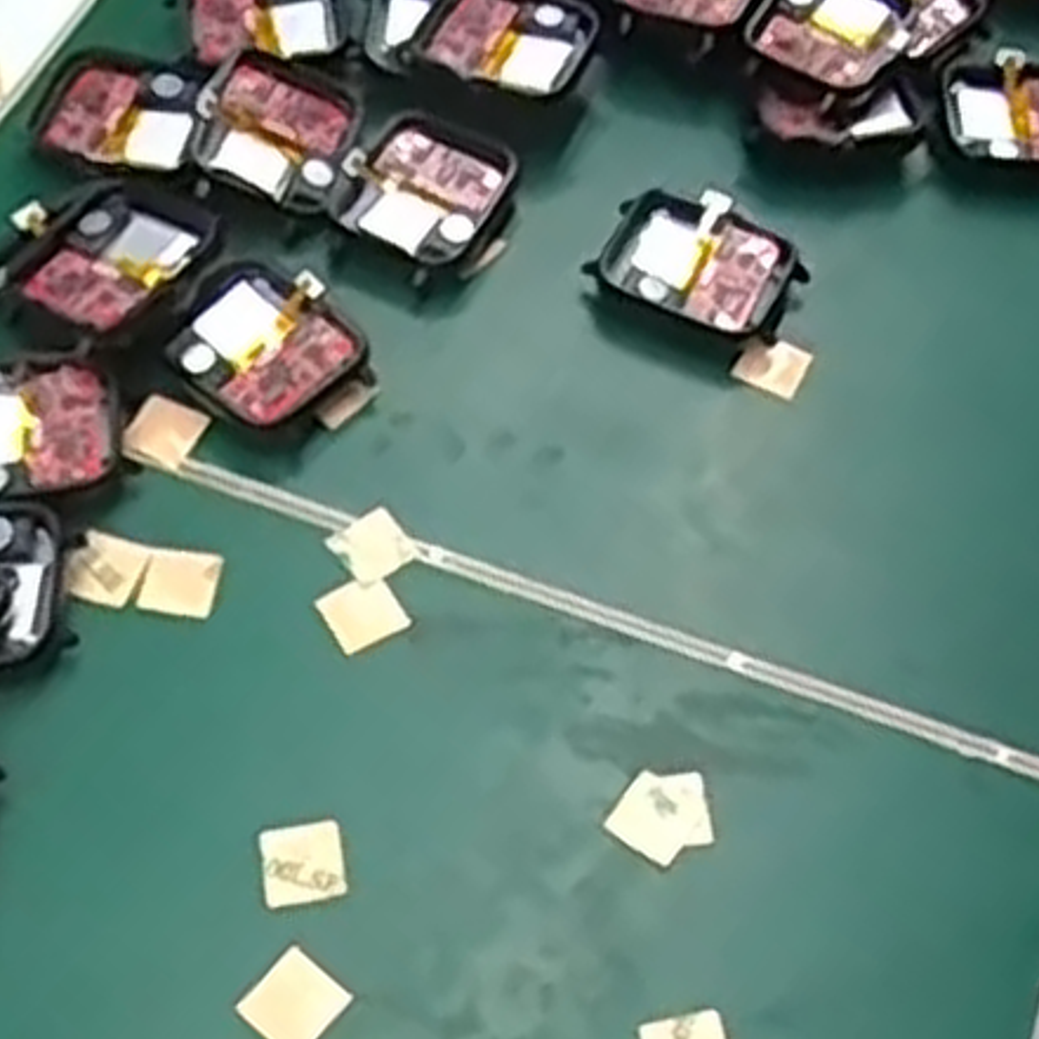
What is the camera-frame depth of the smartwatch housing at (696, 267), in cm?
40.1
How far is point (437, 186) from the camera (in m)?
0.403
